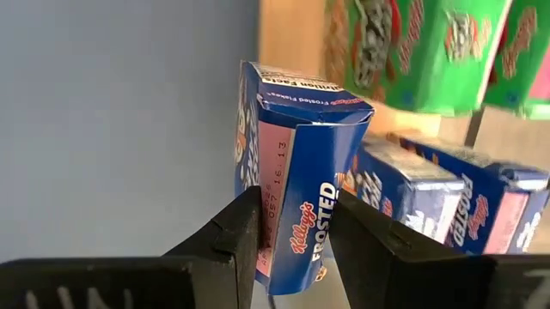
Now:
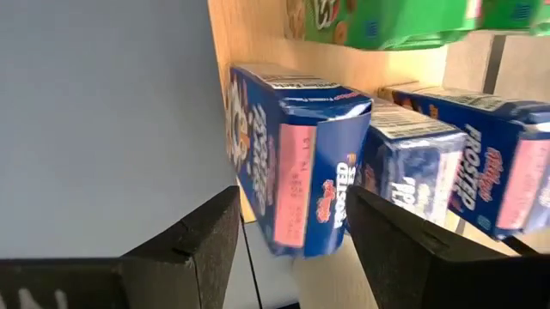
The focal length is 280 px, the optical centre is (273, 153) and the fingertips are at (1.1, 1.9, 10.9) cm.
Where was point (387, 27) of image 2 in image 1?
[420, 98]
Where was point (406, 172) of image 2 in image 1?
[418, 206]
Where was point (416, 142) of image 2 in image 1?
[428, 184]
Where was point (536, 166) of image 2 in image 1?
[515, 215]
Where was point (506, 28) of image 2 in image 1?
[503, 106]
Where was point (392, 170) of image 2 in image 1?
[408, 204]
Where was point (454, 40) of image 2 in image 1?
[464, 114]
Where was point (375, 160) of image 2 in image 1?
[395, 195]
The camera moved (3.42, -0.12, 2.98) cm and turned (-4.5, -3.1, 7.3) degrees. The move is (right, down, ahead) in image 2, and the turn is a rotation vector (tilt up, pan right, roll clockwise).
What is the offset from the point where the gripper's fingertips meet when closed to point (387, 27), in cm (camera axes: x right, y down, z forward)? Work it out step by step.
In image 1: (420, 98)
Lens distortion: small
Without the rotation = (420, 98) rotated by (4.5, 3.1, -7.3) degrees = (433, 52)
Disparity in x = 433 - 387 = 46 px
Pixels from centre = 433 - 273 = 160 px
Depth = (focal length · move right - pixels from centre · move ahead) / disparity = (280 · 3.42 - 160 · 2.98) / 46 = (957.6 - 476.8) / 46 = 480.8 / 46 = 10.5 cm
Right of the camera = (x - centre x) · depth / focal length = (387 - 273) · 10.5 / 280 = 4.3 cm
Down from the camera = (y - centre y) · depth / focal length = (27 - 153) · 10.5 / 280 = -4.7 cm
Offset = (right, down, depth) - fingertips = (4.3, -4.7, 10.5) - (1.1, 1.9, 10.9) = (3.2, -6.6, -0.4) cm
If I closed now, would that point be between the fingertips? no
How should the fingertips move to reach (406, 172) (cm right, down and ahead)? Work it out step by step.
In image 1: (418, 206)
Lens distortion: small
Without the rotation = (418, 206) rotated by (4.5, 3.1, -7.3) degrees = (441, 165)
Disparity in x = 441 - 406 = 35 px
Pixels from centre = 441 - 273 = 168 px
Depth = (focal length · move right - pixels from centre · move ahead) / disparity = (280 · 3.42 - 168 · 2.98) / 35 = (957.6 - 500.64) / 35 = 456.96 / 35 = 13.1 cm
Right of the camera = (x - centre x) · depth / focal length = (406 - 273) · 13.1 / 280 = 6.2 cm
Down from the camera = (y - centre y) · depth / focal length = (172 - 153) · 13.1 / 280 = 0.9 cm
Offset = (right, down, depth) - fingertips = (6.2, 0.9, 13.1) - (1.1, 1.9, 10.9) = (5.1, -1.0, 2.2) cm
If I closed now, would that point be between the fingertips? no
